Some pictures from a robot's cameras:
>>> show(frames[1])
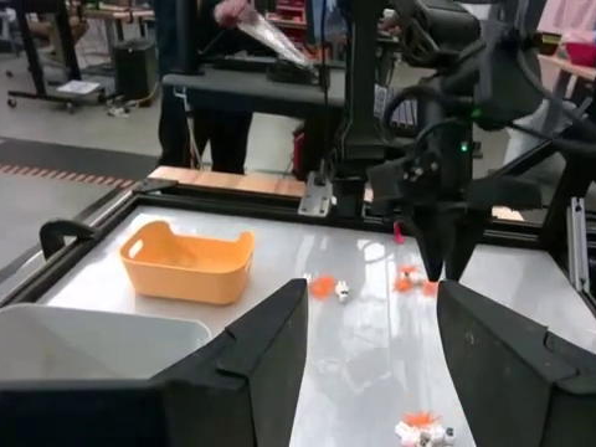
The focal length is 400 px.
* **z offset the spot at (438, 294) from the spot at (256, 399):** 4.1cm
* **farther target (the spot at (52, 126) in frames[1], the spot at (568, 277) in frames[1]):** the spot at (52, 126) in frames[1]
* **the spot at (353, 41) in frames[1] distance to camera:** 58.5cm
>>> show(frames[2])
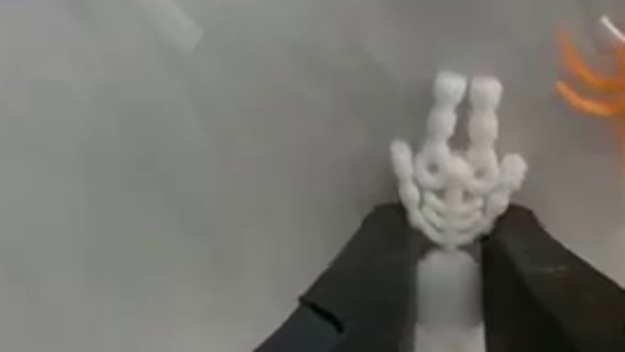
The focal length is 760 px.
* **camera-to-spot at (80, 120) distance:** 11.2cm
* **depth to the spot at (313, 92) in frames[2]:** 10.7cm
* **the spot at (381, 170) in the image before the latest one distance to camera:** 37.4cm
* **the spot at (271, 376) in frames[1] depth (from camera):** 6.9cm
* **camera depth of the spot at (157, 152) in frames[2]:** 11.2cm
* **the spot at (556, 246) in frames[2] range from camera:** 9.0cm
